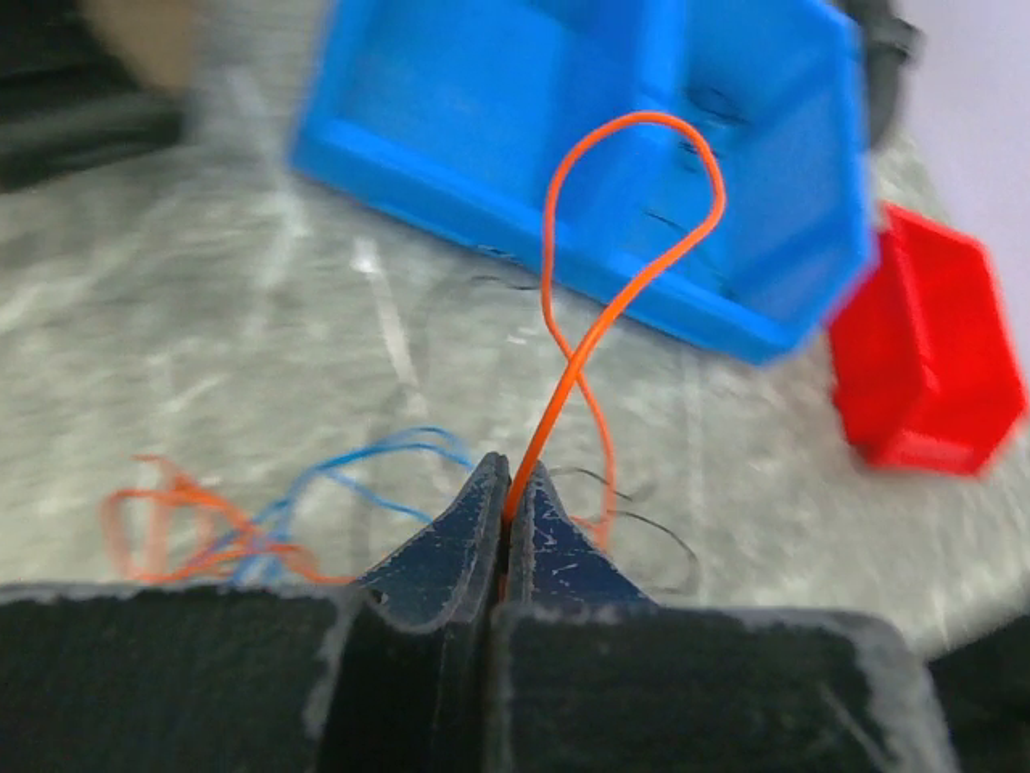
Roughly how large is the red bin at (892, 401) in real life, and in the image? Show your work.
Real size: about 18.5 cm
Opposite edges: (917, 216), (936, 471)
Size in the image = sqrt((936 - 917)^2 + (471 - 216)^2) = 256 px
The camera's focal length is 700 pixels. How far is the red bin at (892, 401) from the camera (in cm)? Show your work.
Distance = focal length * real size / size in the image = 700 * 18.5 / 256 = 50.6 cm
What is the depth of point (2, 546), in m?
0.254
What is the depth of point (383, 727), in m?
0.044
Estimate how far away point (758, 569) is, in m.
0.426
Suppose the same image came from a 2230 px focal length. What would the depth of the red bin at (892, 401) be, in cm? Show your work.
Distance = focal length * real size / size in the image = 2230 * 18.5 / 256 = 161.2 cm
